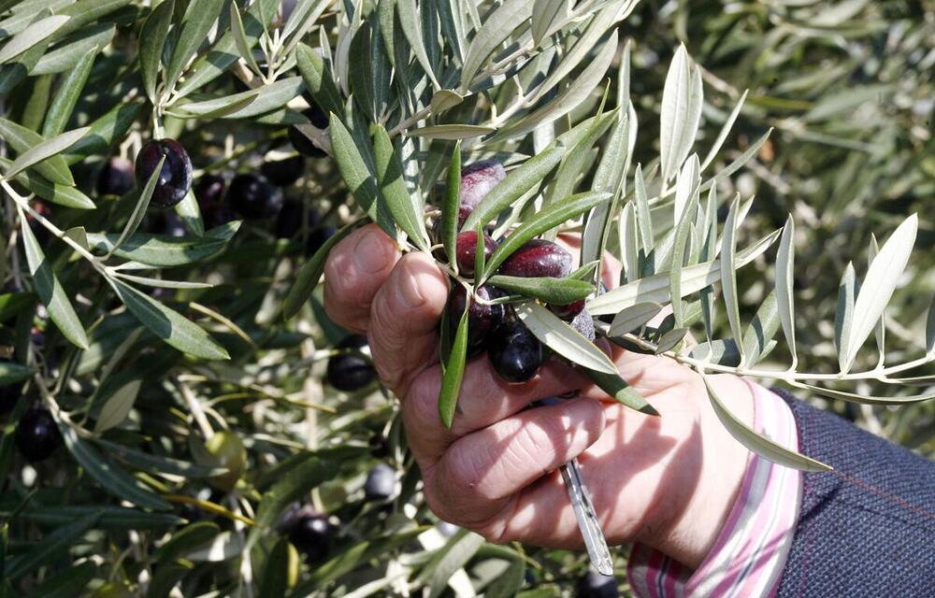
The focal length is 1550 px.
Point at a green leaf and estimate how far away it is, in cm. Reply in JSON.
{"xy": [662, 281], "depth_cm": 41.9}
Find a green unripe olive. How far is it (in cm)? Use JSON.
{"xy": [226, 459], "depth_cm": 56.3}
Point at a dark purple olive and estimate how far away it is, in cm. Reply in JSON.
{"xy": [538, 261], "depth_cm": 40.9}
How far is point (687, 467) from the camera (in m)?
0.54
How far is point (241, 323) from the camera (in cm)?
58.3
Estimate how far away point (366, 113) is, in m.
0.43
